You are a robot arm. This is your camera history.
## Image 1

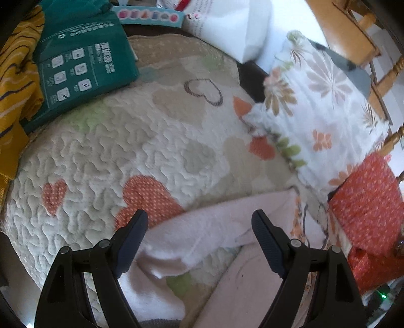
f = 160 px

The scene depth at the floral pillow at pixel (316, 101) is 323 mm.
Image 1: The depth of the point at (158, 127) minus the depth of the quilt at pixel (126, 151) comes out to 45 mm.
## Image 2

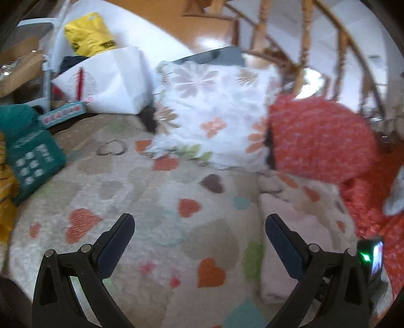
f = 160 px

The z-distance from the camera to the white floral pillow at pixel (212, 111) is 497 mm.
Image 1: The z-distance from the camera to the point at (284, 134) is 388 mm.
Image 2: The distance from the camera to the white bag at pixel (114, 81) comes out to 496 mm.
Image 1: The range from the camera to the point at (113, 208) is 166 mm.
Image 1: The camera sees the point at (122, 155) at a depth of 198 mm.
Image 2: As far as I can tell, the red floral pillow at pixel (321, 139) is 504 mm from the camera.
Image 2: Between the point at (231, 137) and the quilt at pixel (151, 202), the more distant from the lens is the point at (231, 137).
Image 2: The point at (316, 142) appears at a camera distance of 517 mm.
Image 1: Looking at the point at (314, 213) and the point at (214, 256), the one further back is the point at (314, 213).
